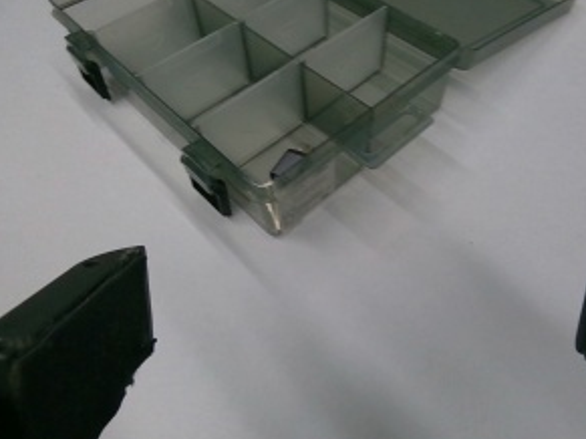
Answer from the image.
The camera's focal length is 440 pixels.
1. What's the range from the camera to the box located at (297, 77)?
~220 mm
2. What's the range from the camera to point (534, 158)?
~224 mm
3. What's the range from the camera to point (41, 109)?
~276 mm
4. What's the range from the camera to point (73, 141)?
~257 mm
